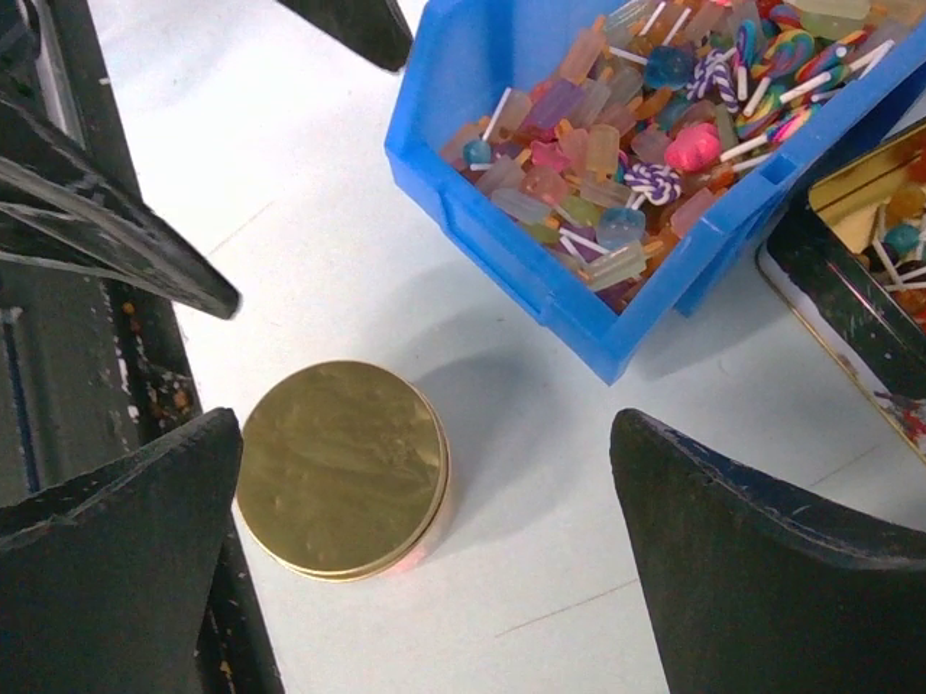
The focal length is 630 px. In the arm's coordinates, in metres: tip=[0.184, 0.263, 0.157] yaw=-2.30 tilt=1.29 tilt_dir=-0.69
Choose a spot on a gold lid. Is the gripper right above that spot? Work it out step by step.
Gold lid: pixel (346, 463)
Where the gripper would land: (472, 512)
Offset right in the image ≈ -0.042 m
Offset up in the image ≈ 0.011 m
Image right, in the arm's axes = (cos(yaw), sin(yaw)) = (cos(-2.30), sin(-2.30)) = (-0.666, -0.746)
Image up, in the arm's axes = (-sin(yaw), cos(yaw)) = (0.746, -0.666)
Move = offset right * image right + offset up * image up = -0.042 * (-0.666, -0.746) + 0.011 * (0.746, -0.666) = (0.036, 0.024) m
Target = tip + move = (0.184, 0.263) + (0.036, 0.024) = (0.220, 0.287) m
Distance to move = sqrt(0.036^2 + 0.024^2) = 0.043 m
Lined up (within 0.02 m)? 0.043 >= 0.02, so no
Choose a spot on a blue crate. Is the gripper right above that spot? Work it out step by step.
Blue crate: pixel (491, 44)
Where the gripper would land: (472, 512)
Offset right in the image ≈ 0.022 m
Offset up in the image ≈ 0.195 m
Image right, in the arm's axes = (cos(yaw), sin(yaw)) = (cos(-2.30), sin(-2.30)) = (-0.666, -0.746)
Image up, in the arm's axes = (-sin(yaw), cos(yaw)) = (0.746, -0.666)
Move = offset right * image right + offset up * image up = 0.022 * (-0.666, -0.746) + 0.195 * (0.746, -0.666) = (0.131, -0.146) m
Target = tip + move = (0.184, 0.263) + (0.131, -0.146) = (0.315, 0.117) m
Distance to move = sqrt(0.131^2 + (-0.146)^2) = 0.196 m
Lined up (within 0.02 m)? 0.196 >= 0.02, so no
